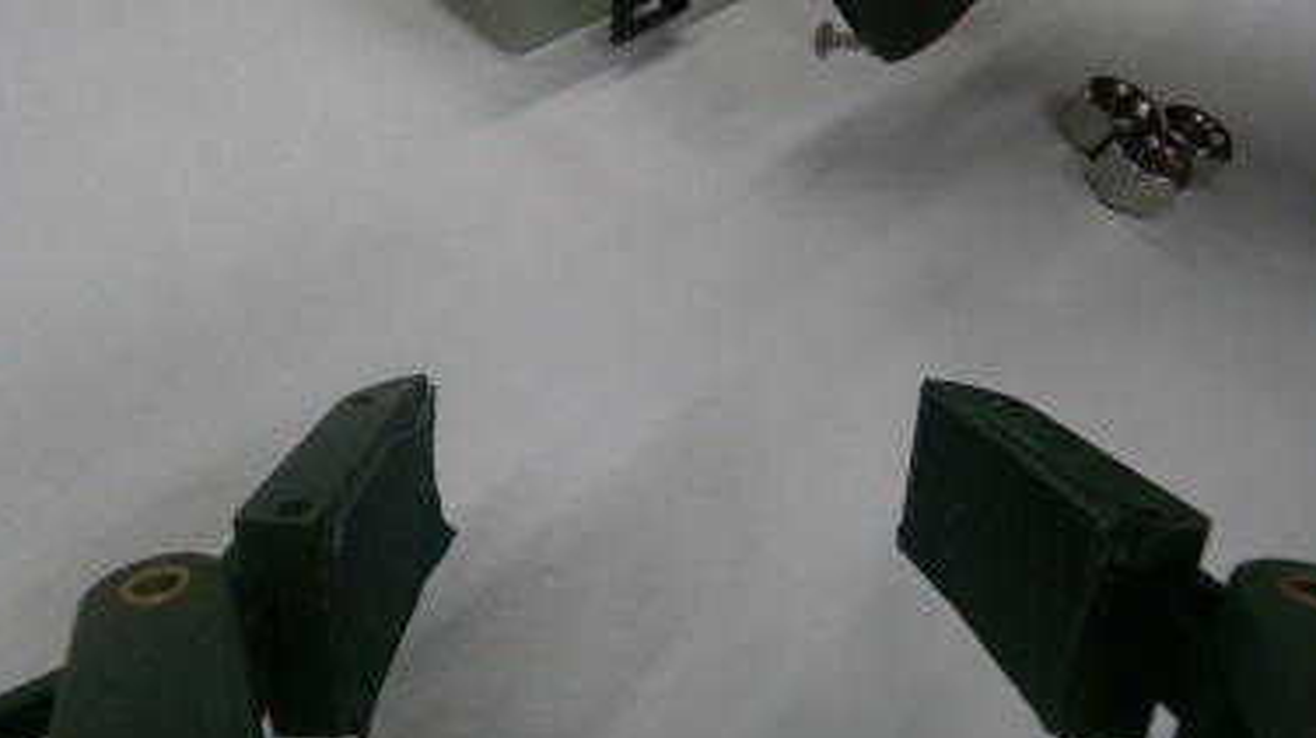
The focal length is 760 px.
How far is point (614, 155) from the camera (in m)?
0.175
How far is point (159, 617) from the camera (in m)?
0.061
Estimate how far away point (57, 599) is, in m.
0.109
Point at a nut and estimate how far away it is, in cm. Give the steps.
Position in the image: (1111, 110)
Edges: (1078, 147), (1135, 90)
Span in pixels = sqrt((1135 - 1078)^2 + (147 - 90)^2) = 81 px
True span ≈ 2.1 cm
Depth = focal length * true span / span in pixels = 760 * 2.1 / 81 = 19.7 cm
